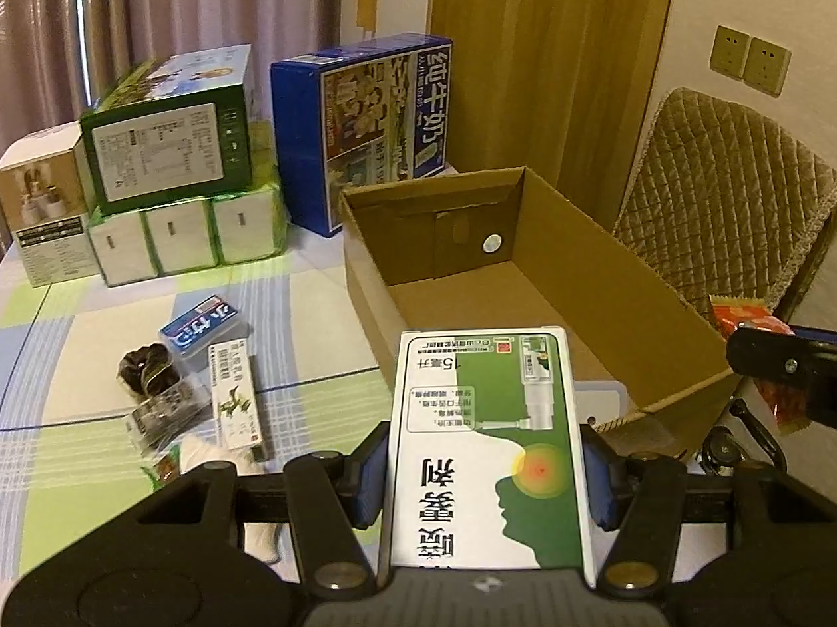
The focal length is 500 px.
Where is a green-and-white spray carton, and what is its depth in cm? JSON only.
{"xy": [491, 449], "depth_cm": 13.4}
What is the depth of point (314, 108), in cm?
52.3
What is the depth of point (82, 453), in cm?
33.5
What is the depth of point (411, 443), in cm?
13.6
